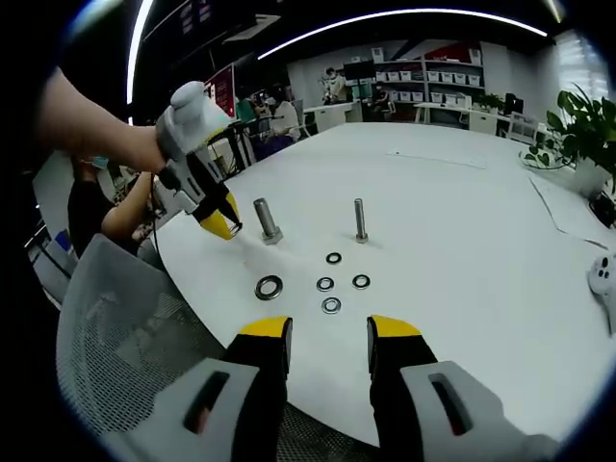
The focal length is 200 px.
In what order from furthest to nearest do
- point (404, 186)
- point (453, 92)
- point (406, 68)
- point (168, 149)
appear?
point (406, 68), point (453, 92), point (404, 186), point (168, 149)

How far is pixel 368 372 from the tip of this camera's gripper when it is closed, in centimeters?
7.2

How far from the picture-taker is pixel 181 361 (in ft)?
0.514

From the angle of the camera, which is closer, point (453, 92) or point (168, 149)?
point (168, 149)

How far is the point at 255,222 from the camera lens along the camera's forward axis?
36.5 centimetres

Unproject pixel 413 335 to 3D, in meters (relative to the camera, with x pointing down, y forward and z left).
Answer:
(0.053, 0.083, -0.046)

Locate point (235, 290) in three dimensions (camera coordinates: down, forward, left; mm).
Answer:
(80, 239, 111)

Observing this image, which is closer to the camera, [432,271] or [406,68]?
[432,271]

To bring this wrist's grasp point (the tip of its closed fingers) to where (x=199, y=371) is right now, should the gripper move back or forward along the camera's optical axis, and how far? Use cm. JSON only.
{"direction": "back", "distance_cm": 7.8}

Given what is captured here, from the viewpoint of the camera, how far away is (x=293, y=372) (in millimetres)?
146

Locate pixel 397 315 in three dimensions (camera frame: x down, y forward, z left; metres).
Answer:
(0.084, 0.174, -0.075)

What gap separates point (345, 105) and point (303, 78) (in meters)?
2.793

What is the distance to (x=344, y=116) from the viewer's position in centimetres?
337.2

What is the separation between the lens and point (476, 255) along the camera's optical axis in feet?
0.661

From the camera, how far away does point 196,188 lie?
8.37 inches

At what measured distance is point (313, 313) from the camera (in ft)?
0.642

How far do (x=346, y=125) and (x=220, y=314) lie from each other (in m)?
1.131

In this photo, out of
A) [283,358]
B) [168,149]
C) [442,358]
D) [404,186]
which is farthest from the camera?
[404,186]

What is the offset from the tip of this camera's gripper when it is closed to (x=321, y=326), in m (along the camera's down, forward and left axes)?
(0.040, 0.054, 0.010)

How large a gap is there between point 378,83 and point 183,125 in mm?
5664

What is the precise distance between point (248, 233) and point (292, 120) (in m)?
2.311

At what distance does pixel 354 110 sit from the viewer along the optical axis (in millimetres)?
3541

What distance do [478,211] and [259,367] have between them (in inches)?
14.35

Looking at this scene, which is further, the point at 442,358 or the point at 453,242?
the point at 453,242

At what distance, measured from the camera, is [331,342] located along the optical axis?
16.7 cm

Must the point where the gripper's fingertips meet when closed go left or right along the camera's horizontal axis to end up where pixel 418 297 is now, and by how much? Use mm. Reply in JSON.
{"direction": "right", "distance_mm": 89}

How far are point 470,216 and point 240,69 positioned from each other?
5882mm
